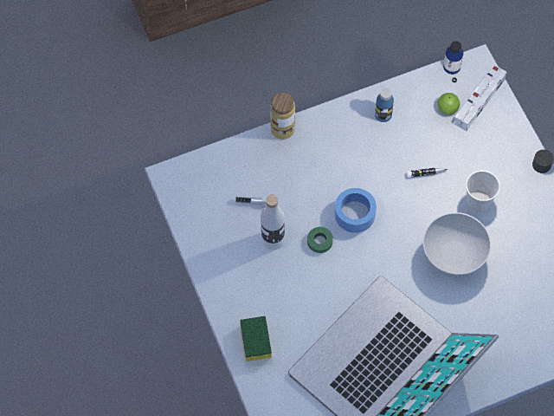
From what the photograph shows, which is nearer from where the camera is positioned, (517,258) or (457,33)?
(517,258)

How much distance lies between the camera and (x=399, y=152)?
3.815m

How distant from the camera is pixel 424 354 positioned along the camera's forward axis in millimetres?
3550

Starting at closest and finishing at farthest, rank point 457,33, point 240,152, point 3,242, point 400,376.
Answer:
point 400,376 < point 240,152 < point 3,242 < point 457,33

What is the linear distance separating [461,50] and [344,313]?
80.6 centimetres

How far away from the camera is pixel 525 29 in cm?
502.5

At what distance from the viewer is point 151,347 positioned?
14.813 ft

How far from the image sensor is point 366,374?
3.527m

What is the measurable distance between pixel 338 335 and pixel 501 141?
71.8 centimetres

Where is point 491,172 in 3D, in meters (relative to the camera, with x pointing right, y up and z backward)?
(0.554, 0.091, -3.686)

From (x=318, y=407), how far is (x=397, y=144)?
2.523 feet

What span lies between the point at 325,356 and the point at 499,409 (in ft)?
3.488

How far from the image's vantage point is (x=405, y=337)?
3.569 m

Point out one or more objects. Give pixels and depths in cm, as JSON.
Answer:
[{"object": "bowl", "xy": [456, 243], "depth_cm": 369.1}]

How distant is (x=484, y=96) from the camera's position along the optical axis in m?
3.844

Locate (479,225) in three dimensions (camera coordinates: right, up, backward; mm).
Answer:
(520, -45, -3652)

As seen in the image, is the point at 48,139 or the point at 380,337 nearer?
the point at 380,337

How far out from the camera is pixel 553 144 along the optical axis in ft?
15.821
